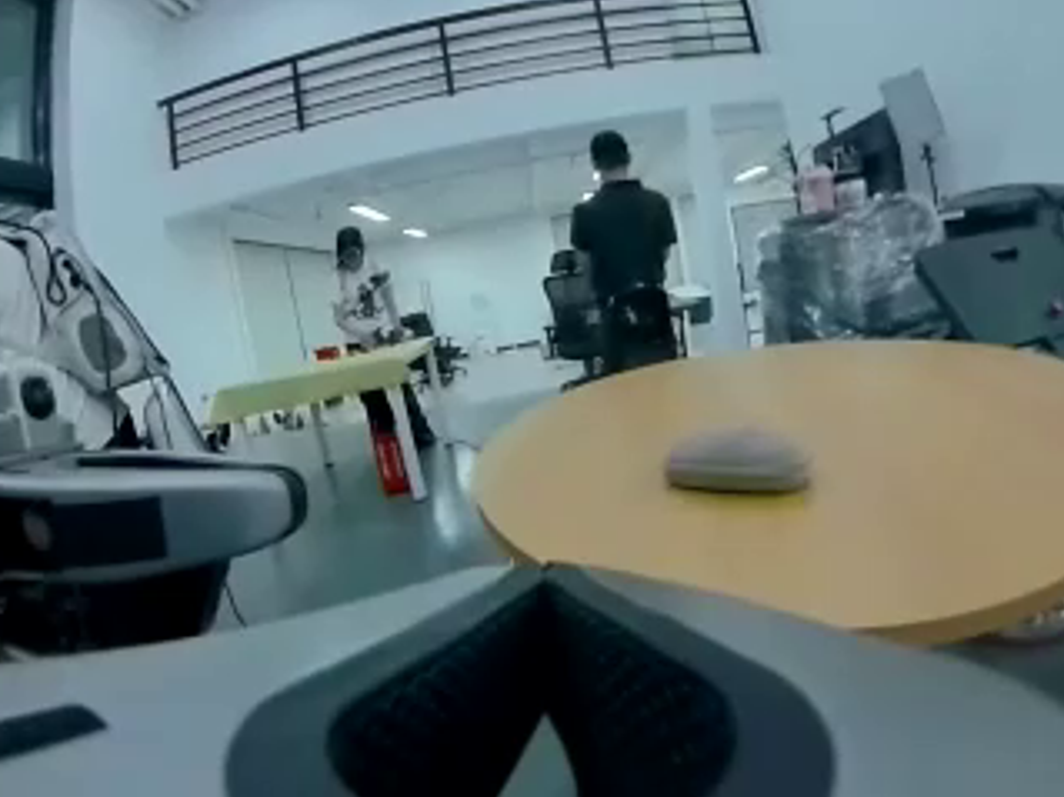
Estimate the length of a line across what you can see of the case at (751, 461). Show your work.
Actual span: about 15.5 cm
Opposite edges: (665, 461), (808, 461)
Apparent span = 808 - 665 = 143 px
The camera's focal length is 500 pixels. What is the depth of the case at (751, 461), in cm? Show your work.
Distance = focal length * actual span / apparent span = 500 * 15.5 / 143 = 54.2 cm
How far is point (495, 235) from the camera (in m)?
6.339
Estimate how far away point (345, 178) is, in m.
4.657
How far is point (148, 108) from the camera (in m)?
4.168
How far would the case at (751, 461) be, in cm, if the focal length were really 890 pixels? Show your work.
Distance = focal length * actual span / apparent span = 890 * 15.5 / 143 = 96.5 cm
